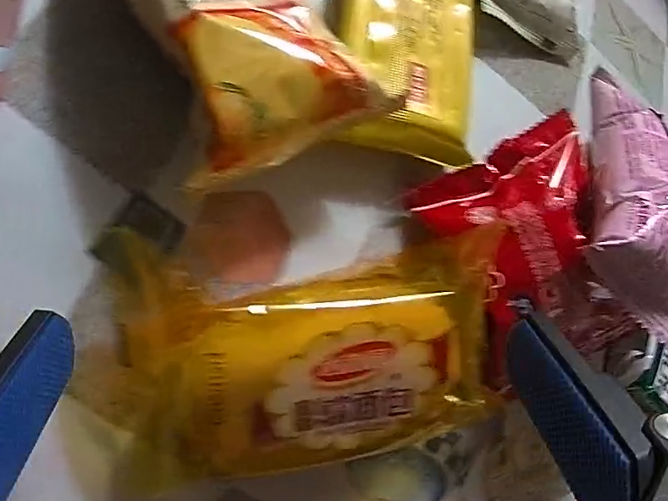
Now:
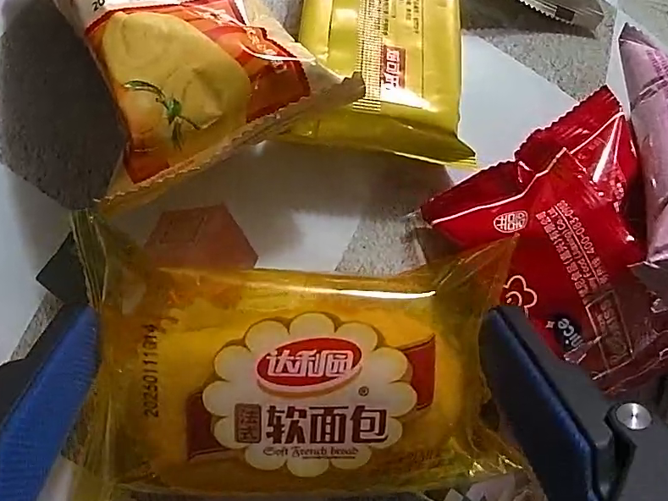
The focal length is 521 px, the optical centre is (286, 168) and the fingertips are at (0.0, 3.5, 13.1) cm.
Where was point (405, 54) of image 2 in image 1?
[428, 71]
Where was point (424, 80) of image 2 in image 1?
[442, 96]
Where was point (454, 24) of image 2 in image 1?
[467, 49]
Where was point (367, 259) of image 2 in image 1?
[381, 244]
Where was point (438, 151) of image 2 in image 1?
[446, 156]
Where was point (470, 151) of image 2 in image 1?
[470, 157]
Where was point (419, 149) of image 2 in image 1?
[431, 153]
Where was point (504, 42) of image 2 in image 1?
[496, 64]
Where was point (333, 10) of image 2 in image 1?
[368, 23]
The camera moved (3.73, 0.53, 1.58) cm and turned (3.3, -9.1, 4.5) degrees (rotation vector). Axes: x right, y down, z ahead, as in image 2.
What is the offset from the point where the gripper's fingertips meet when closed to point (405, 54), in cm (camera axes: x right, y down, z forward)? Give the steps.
Same point in image 1: (428, 71)
Lens distortion: small
Without the rotation = (428, 71) rotated by (-3.3, 9.1, -4.5) degrees = (512, 82)
Disparity in x = 512 - 405 = 107 px
Pixels from centre = 512 - 286 = 226 px
Depth = (focal length * move right - pixels from centre * move ahead) / disparity = (521 * 3.73 - 226 * 1.58) / 107 = (1943.33 - 357.08) / 107 = 1586.25 / 107 = 14.8 cm
Right of the camera ~ 3.5 cm
Down from the camera ~ -3.4 cm
From the fingertips = (right, down, depth) - fingertips = (3.5, -3.4, 14.8) - (0.0, 3.5, 13.1) = (3.5, -6.9, 1.7) cm
Is that point where the fingertips would close? no
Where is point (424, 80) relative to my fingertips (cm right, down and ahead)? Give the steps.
Same point in image 1: (442, 96)
Lens distortion: small
Without the rotation = (442, 96) rotated by (-3.3, 9.1, -4.5) degrees = (530, 107)
Disparity in x = 530 - 424 = 106 px
Pixels from centre = 530 - 286 = 244 px
Depth = (focal length * move right - pixels from centre * move ahead) / disparity = (521 * 3.73 - 244 * 1.58) / 106 = (1943.33 - 385.52) / 106 = 1557.81 / 106 = 14.7 cm
Right of the camera ~ 4.0 cm
Down from the camera ~ -2.6 cm
From the fingertips = (right, down, depth) - fingertips = (4.0, -2.6, 14.7) - (0.0, 3.5, 13.1) = (4.0, -6.1, 1.6) cm
Is that point where the fingertips would close? no
